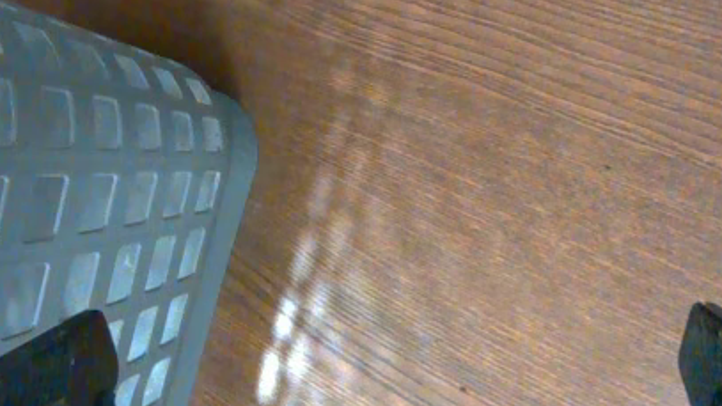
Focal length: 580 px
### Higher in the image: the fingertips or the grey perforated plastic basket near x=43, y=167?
the grey perforated plastic basket near x=43, y=167

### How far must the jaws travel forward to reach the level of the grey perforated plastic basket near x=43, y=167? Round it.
10 centimeters

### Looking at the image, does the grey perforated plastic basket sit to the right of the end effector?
no

